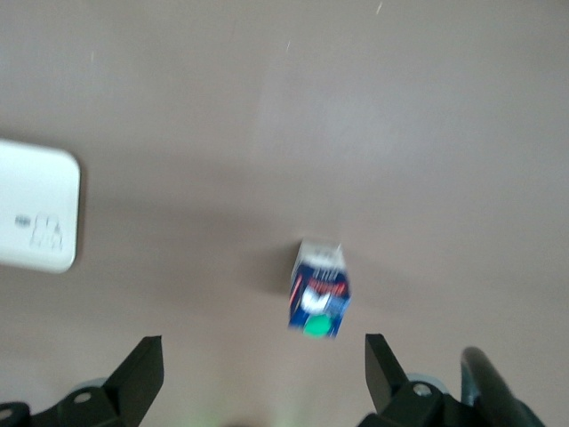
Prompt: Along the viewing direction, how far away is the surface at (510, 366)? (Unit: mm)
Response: roughly 681 mm

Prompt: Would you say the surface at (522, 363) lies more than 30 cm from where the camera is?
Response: yes

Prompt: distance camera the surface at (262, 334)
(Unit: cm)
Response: roughly 67 cm

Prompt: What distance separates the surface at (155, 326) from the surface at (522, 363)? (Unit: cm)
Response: roughly 73 cm

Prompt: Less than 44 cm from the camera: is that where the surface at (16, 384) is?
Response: no

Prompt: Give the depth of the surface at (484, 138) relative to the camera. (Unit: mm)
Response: roughly 585 mm

